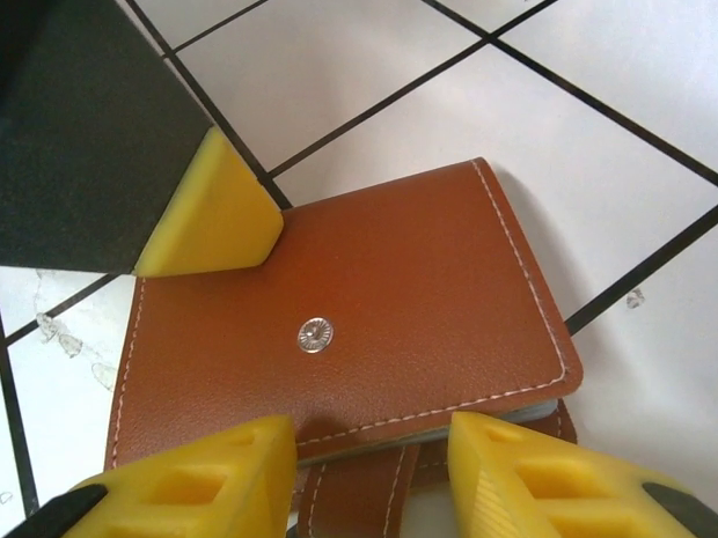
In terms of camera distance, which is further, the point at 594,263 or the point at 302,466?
the point at 594,263

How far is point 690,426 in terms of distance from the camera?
3.86 inches

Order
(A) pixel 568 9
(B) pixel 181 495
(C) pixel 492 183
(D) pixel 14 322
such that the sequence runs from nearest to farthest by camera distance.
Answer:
(B) pixel 181 495 < (C) pixel 492 183 < (D) pixel 14 322 < (A) pixel 568 9

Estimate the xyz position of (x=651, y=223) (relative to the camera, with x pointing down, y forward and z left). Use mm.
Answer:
(-12, 123, -79)

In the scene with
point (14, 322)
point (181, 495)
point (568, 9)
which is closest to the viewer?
point (181, 495)

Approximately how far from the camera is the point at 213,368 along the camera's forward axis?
0.346ft

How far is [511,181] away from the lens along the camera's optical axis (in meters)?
0.138

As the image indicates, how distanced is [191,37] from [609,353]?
0.214 metres

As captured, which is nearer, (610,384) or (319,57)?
(610,384)

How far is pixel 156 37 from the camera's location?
218 millimetres

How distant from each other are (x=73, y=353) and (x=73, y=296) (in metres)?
0.021

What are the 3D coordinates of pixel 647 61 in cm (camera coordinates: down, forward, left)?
(-6.9, 15.1, -9.6)

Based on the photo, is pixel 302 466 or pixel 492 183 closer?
pixel 302 466

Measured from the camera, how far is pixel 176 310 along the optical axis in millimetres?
117

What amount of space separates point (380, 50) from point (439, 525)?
0.541ft

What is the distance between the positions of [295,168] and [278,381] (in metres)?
0.083

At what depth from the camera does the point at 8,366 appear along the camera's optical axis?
0.463 ft

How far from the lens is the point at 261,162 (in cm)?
16.3

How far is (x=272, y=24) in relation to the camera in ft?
0.668

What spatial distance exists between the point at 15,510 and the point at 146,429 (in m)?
0.053

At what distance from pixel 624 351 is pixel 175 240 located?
10.5 centimetres

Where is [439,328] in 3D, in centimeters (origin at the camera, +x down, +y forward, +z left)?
(1.3, 9.7, -1.7)

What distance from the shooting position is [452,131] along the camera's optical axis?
0.152 m
